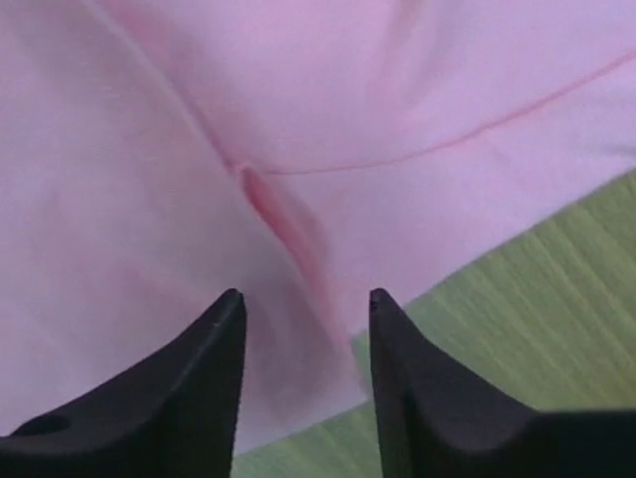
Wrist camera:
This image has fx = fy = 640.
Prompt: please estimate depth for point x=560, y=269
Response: 20.2cm

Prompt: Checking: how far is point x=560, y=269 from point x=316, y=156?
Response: 8.9cm

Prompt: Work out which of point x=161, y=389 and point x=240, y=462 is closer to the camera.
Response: point x=161, y=389

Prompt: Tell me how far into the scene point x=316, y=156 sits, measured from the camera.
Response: 17.5cm

